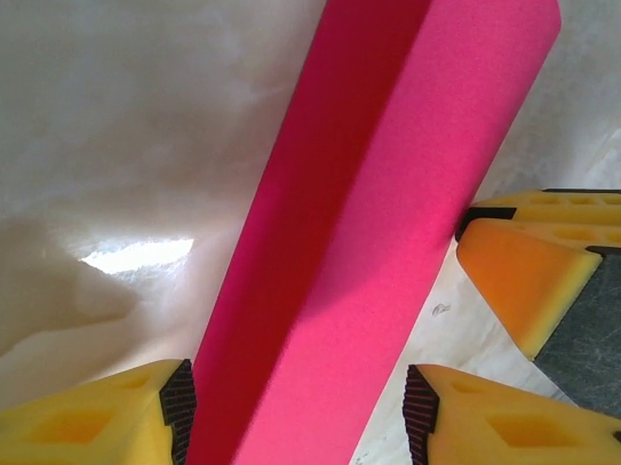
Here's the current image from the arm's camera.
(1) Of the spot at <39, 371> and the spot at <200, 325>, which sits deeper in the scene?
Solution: I think the spot at <200, 325>.
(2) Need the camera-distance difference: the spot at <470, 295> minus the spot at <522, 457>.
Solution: Looks like 5.8 inches.
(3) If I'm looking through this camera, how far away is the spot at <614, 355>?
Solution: 4.8 inches.
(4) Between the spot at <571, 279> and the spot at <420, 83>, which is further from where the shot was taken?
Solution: The spot at <571, 279> is the more distant one.
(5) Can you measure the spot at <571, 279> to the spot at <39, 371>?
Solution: About 4.9 inches, straight-line.
